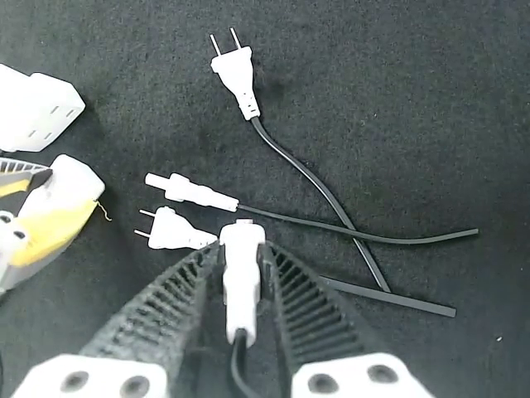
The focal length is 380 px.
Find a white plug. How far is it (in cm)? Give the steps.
Location: (241, 278)
Opposite edges: (223, 283), (260, 283)
Apparent size = 260 - 223 = 37 px
Real size: about 1.2 cm
Depth = focal length * real size / apparent size = 380 * 1.2 / 37 = 12.3 cm
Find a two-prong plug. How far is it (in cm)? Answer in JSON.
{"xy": [175, 235], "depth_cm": 20.8}
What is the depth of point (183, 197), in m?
0.21
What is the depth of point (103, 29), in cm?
23.9
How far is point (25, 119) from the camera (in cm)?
21.5
